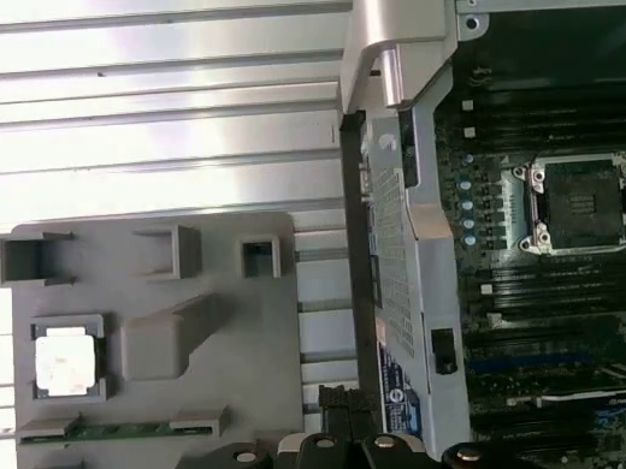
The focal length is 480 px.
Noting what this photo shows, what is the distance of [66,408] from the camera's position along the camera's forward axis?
0.363 meters

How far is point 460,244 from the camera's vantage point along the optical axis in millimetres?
358

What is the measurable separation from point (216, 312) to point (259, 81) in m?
0.185

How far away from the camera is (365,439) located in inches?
4.69

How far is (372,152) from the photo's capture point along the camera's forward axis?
31.1cm

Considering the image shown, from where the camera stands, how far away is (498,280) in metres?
0.356

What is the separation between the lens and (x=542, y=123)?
361mm

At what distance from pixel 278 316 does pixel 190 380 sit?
0.271 ft

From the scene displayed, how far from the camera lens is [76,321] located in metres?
0.354

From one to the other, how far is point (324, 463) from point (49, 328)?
0.320m

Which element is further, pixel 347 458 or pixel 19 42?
pixel 19 42

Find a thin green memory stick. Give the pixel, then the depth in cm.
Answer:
(116, 426), 36.0 cm

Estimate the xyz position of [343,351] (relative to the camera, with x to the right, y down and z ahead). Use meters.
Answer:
(0.024, 0.092, 0.374)

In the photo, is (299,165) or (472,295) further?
(299,165)

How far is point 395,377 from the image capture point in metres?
0.356

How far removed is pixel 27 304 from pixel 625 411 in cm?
46.3

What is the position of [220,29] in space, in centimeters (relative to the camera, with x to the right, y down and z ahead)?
(-7.4, -16.5, 37.8)
